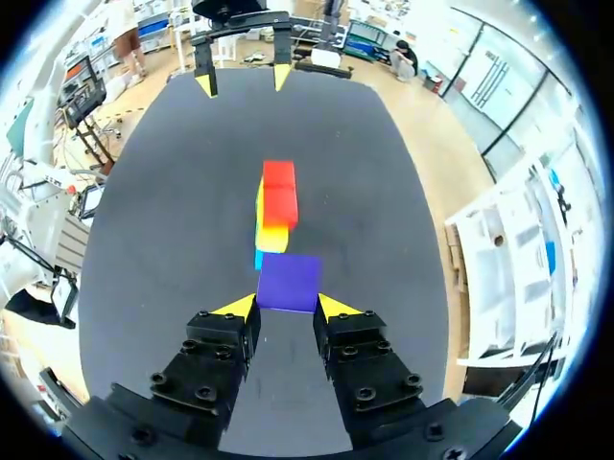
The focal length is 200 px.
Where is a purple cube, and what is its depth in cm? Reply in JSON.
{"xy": [287, 283], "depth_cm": 9.6}
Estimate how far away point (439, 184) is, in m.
1.512
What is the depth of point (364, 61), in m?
2.528
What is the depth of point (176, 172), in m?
0.312
